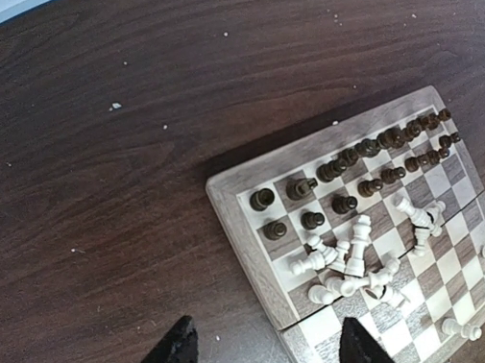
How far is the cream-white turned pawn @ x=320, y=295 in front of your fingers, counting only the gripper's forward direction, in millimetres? ~125 millimetres
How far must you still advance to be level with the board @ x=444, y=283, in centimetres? ~15.4 centimetres
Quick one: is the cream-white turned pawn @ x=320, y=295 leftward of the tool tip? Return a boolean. false
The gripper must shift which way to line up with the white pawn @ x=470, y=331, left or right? right
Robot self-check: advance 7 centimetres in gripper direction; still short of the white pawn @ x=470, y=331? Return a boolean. true
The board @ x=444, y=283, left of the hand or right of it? right
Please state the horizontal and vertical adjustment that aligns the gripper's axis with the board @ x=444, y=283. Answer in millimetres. right by 186 millimetres and down by 148 millimetres
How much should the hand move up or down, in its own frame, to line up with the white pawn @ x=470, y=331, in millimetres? down by 159 millimetres
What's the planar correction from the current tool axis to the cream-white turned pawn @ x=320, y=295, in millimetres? right by 43 millimetres and down by 117 millimetres
